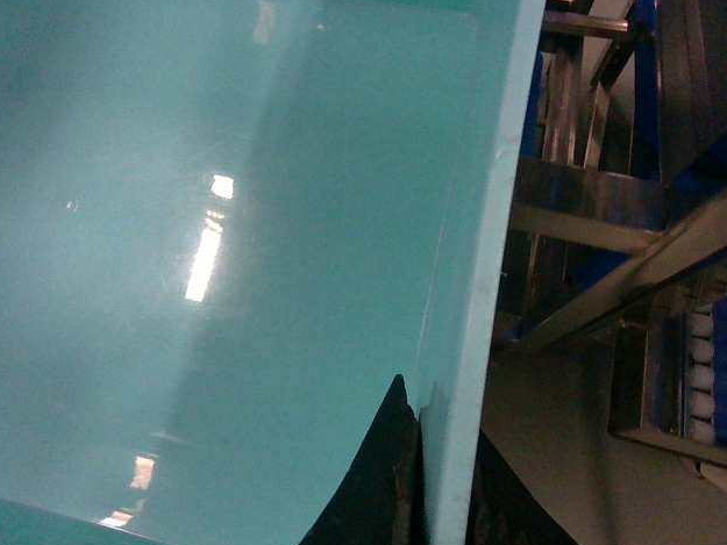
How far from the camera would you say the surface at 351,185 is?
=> ~17.9 centimeters
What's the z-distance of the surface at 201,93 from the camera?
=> ~19.2 centimeters
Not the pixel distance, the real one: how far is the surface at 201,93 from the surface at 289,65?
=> ~3.7 centimeters
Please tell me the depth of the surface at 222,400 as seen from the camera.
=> ~16.7 centimeters
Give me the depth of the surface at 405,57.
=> ~18.7 centimeters
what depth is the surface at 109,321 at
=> ~17.8 centimeters
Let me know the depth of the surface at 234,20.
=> ~19.7 centimeters
